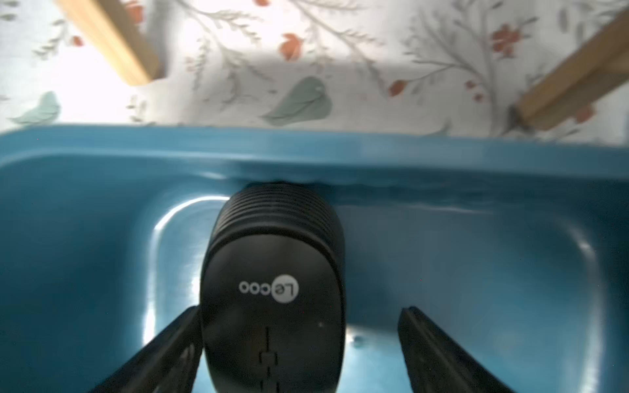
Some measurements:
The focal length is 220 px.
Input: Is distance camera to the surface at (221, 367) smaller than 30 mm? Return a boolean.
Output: false
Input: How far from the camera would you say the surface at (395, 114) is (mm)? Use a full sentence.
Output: Looking through the camera, the surface at (395, 114) is about 103 mm away.
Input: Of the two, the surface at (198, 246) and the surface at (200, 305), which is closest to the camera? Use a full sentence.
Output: Of the surface at (198, 246) and the surface at (200, 305), the shallower in depth is the surface at (200, 305).
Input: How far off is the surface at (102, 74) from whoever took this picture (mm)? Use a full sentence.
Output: In this image, the depth of the surface at (102, 74) is roughly 108 mm.
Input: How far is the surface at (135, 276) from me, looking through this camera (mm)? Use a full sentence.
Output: Looking through the camera, the surface at (135, 276) is about 108 mm away.
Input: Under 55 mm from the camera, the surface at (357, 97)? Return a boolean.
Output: false
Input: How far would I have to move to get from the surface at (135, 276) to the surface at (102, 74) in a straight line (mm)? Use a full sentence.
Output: The distance of the surface at (135, 276) from the surface at (102, 74) is about 94 mm.
